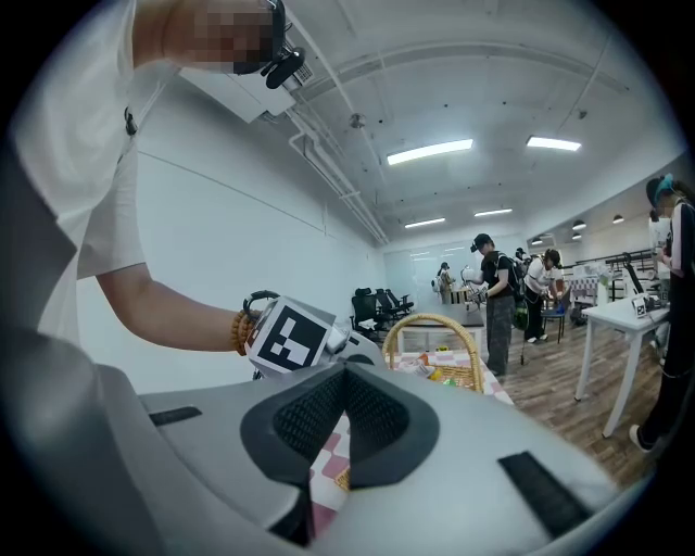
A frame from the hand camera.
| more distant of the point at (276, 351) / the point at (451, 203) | The point at (451, 203) |
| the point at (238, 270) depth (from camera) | 4.0 feet |
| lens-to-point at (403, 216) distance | 17.2 feet |
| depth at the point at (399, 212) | 16.3 feet |
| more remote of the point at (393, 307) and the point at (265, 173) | The point at (393, 307) |
